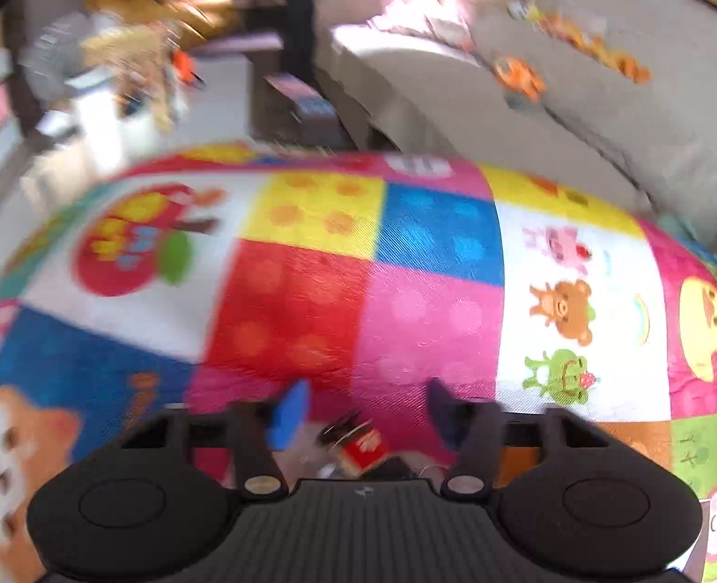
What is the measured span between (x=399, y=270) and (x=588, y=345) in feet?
0.542

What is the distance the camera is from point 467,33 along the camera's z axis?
3.987 ft

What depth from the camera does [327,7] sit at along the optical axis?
1307 millimetres

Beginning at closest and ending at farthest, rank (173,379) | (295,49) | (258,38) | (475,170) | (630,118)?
(173,379)
(475,170)
(630,118)
(295,49)
(258,38)

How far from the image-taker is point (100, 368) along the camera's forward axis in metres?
0.179

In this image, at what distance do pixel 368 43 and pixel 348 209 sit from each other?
48.99 inches

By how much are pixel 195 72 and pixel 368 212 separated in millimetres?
1005

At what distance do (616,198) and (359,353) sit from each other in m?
0.808

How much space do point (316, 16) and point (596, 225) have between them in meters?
1.782

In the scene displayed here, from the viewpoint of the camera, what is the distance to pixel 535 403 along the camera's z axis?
0.696 feet

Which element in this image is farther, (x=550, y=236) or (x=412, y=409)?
(x=550, y=236)

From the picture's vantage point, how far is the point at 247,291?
0.728ft

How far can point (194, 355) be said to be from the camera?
198 millimetres

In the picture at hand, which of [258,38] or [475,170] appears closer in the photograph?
[475,170]

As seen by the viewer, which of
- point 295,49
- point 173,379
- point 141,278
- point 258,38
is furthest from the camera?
point 258,38

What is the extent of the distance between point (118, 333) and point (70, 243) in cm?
12.8

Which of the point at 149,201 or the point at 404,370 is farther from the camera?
the point at 149,201

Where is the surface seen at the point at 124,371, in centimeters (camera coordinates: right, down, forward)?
(-15.2, 5.0, 18.2)

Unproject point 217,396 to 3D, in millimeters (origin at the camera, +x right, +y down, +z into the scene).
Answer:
(-85, 62, 187)

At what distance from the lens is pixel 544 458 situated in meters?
0.060

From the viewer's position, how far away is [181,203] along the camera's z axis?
0.257 meters

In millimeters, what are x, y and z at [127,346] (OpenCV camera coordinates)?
(-155, 36, 191)

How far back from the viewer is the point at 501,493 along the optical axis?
5.1cm
